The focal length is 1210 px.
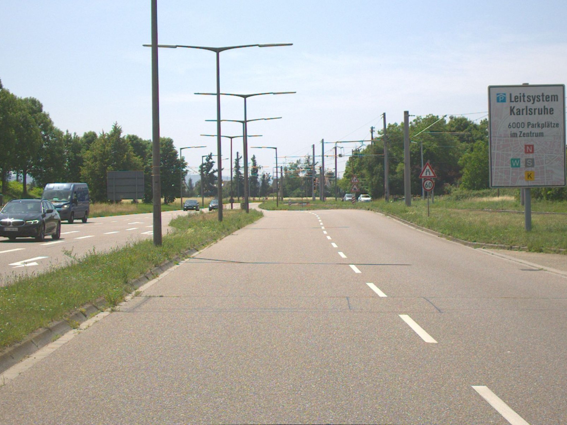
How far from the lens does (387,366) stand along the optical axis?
11.1m

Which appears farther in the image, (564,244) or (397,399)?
(564,244)

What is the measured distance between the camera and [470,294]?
19.5 m

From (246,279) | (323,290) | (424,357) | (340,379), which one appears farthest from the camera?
(246,279)

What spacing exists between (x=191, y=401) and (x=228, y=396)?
286mm

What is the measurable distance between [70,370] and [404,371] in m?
2.94

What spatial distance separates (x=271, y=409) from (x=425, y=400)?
1.26 m

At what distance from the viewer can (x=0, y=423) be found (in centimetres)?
824

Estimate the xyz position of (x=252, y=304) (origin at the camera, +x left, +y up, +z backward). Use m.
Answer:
(0.44, -1.31, -17.55)

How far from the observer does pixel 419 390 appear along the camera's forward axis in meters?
9.66

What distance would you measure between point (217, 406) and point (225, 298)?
9524mm

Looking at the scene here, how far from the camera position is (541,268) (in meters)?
27.1

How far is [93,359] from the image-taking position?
37.7 ft

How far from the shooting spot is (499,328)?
14.4 metres

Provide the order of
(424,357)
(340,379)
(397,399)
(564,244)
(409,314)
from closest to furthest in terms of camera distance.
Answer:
(397,399), (340,379), (424,357), (409,314), (564,244)

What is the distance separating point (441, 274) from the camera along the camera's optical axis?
24.7m

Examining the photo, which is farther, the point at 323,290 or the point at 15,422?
the point at 323,290

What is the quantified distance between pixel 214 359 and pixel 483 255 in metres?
21.3

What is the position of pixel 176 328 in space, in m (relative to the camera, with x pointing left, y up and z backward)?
(1.25, -1.35, -14.19)

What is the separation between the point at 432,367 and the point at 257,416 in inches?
115

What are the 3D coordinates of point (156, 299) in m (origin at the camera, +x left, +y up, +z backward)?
(1.89, -1.29, -18.08)

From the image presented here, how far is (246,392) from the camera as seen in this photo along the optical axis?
9555mm

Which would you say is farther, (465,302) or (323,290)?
(323,290)
